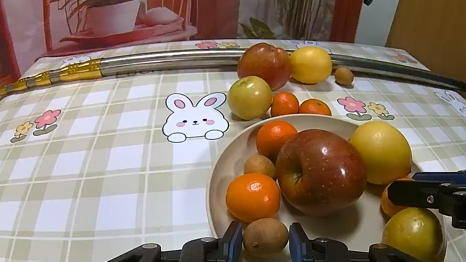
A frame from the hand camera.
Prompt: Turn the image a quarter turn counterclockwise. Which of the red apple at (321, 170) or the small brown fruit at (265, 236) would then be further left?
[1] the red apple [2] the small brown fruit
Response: [1] the red apple

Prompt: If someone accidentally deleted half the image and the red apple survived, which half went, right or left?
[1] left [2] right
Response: [1] left

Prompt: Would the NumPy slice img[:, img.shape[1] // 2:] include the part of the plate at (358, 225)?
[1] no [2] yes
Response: [2] yes

